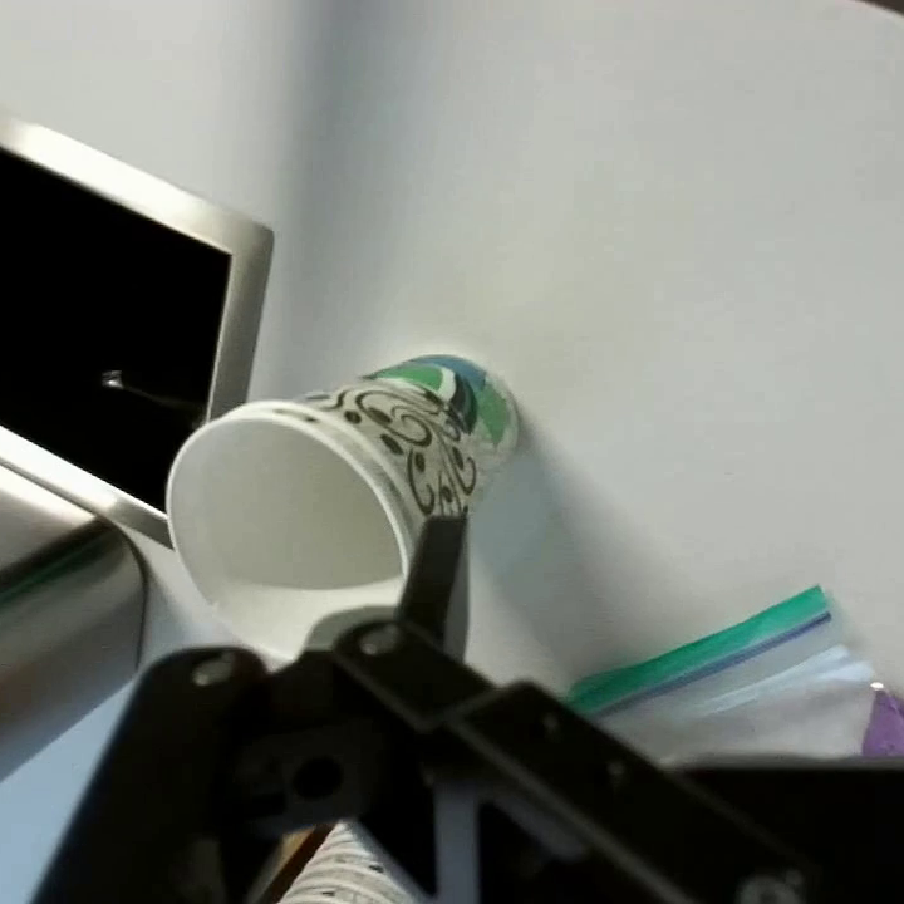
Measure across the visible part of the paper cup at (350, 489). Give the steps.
Real size ≈ 13.6 cm
Endpoints: (188, 571), (514, 408)
Apparent size = √((514 − 188)² + (571 − 408)²) = 364 px
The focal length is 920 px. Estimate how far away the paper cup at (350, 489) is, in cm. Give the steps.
Distance from the camera = focal length × real size / apparent size = 920 × 13.6 / 364 = 34.4 cm
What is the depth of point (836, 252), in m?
0.316
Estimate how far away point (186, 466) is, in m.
0.289
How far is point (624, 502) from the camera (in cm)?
38.1
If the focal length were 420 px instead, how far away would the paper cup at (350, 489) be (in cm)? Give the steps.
Distance from the camera = focal length × real size / apparent size = 420 × 13.6 / 364 = 15.7 cm
